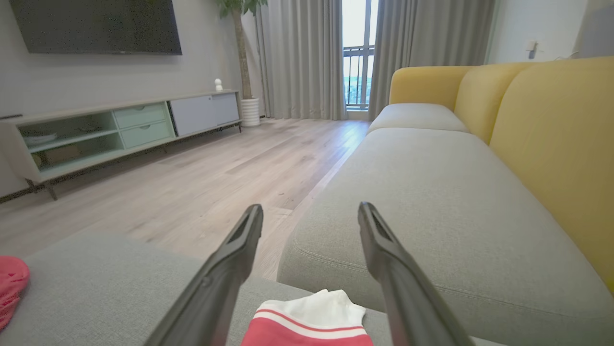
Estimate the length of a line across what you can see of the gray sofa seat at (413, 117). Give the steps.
Real size ≈ 50.9 cm
Edges: (376, 118), (456, 117)
Size in the image = √((456 - 376)² + (118 - 117)²) = 80 px
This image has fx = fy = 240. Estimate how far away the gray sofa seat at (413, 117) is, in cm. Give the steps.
Depth = focal length · real size / size in the image = 240 · 50.9 / 80 = 152.7 cm
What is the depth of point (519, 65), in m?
1.067
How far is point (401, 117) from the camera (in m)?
1.526
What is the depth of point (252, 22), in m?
3.296
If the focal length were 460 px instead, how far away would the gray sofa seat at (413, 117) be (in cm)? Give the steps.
Depth = focal length · real size / size in the image = 460 · 50.9 / 80 = 292.7 cm
